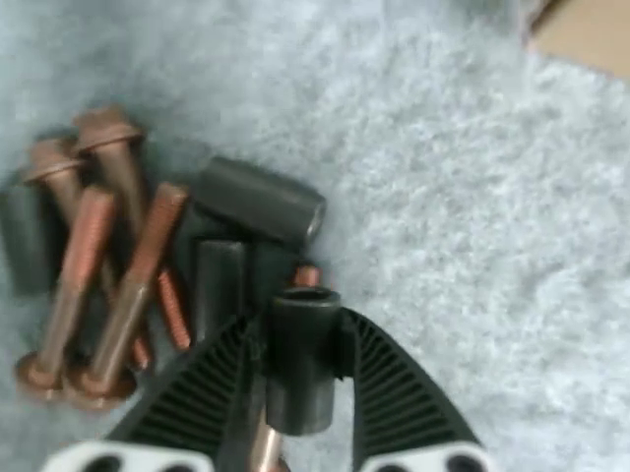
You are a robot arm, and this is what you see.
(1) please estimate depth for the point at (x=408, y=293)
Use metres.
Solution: 0.127m
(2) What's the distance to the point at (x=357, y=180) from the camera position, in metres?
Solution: 0.124m
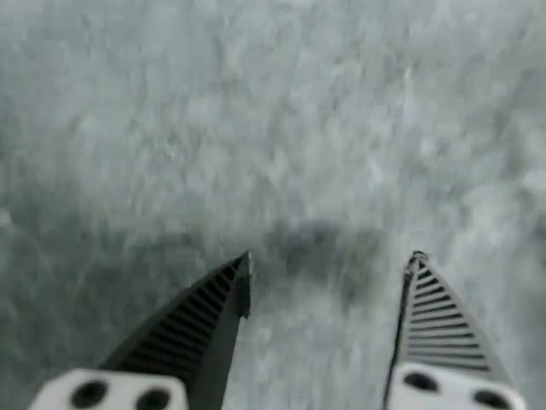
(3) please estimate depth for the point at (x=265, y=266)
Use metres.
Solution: 0.140m
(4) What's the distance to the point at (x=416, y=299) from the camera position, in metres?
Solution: 0.099m
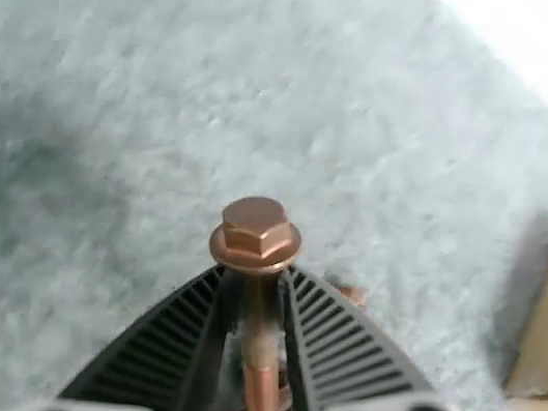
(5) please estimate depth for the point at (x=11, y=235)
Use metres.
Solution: 0.159m
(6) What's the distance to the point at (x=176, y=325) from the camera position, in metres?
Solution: 0.101m
